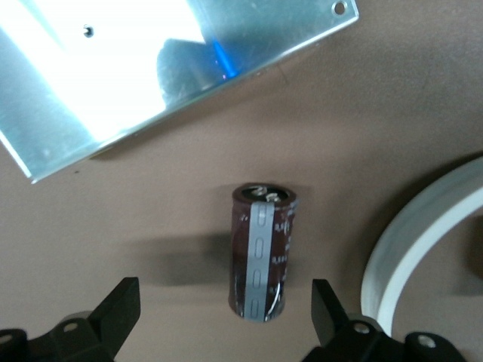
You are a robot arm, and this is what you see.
### Hit the white curved bracket located at [453, 197] from its left side, as seen in the image: would it move toward the picture's middle?
a) yes
b) no
b)

### To move the silver metal plate located at [94, 71] away from the middle of the image, do I slide it right or left?
a) right
b) left
b)

### If the image's left-right axis were kept as is, which side of the capacitor located at [264, 207] would the white curved bracket located at [453, 197] be on: right or left?
a) right
b) left
a)

